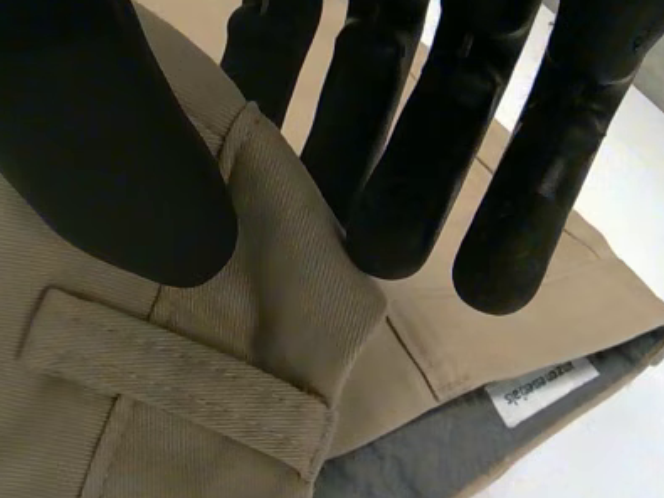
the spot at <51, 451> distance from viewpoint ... 11 centimetres.
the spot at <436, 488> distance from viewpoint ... 20 centimetres.
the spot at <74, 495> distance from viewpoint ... 11 centimetres.
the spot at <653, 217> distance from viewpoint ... 48 centimetres.
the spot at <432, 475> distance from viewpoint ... 20 centimetres.
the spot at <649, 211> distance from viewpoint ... 48 centimetres.
